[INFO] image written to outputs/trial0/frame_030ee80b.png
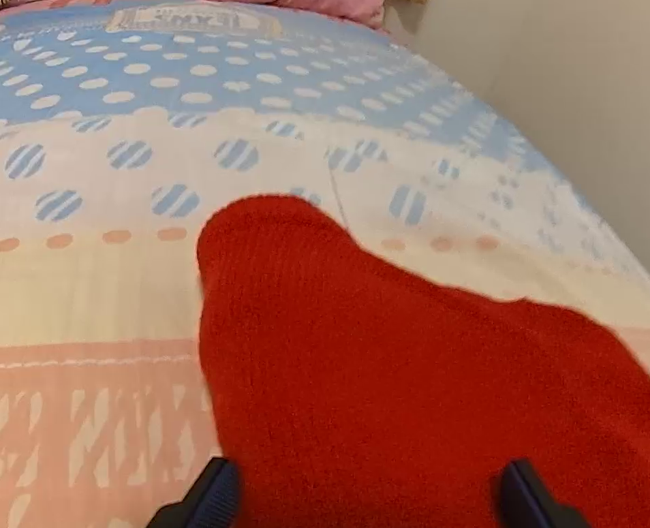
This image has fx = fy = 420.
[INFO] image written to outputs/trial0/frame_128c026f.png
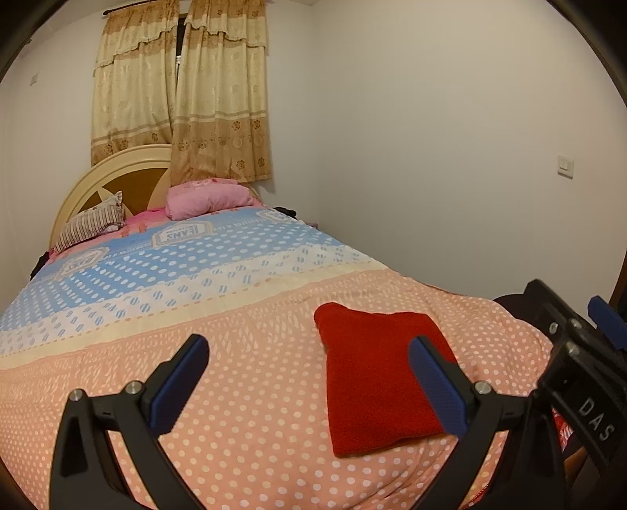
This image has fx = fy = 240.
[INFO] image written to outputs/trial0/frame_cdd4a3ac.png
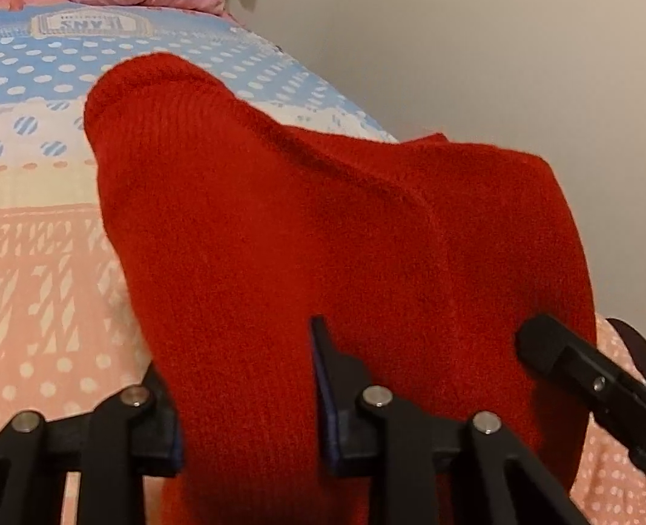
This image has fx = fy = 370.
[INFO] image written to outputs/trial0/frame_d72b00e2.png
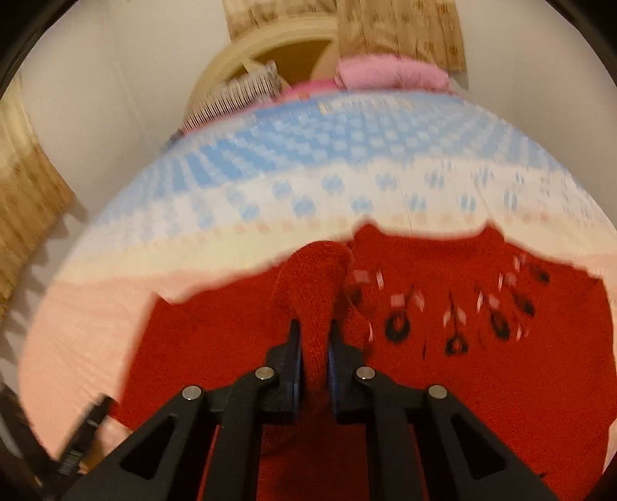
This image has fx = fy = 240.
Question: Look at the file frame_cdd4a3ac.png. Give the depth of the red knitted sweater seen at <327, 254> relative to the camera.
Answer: 4.9 in.

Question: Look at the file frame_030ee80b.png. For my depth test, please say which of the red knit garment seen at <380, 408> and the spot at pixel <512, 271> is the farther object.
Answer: The spot at pixel <512, 271>.

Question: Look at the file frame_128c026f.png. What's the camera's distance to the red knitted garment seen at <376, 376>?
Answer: 11.3 in.

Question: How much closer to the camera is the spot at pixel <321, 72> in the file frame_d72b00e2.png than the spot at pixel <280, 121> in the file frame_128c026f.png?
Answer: 27.0 in.

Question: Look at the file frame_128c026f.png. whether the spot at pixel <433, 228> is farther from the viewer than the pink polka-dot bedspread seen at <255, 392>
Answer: Yes.

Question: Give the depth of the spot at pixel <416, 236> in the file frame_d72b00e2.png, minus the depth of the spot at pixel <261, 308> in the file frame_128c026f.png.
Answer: -11.5 in.

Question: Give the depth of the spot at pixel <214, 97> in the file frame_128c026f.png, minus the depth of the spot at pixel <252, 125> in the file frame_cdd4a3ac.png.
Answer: 50.7 in.

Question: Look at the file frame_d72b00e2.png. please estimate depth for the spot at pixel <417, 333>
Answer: 6.3 in.

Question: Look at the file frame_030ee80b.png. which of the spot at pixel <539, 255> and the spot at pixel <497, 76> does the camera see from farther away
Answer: The spot at pixel <497, 76>.

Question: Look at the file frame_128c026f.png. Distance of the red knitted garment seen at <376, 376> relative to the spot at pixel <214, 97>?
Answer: 78.7 in.

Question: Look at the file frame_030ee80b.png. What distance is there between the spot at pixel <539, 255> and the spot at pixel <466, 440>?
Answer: 8.7 in.

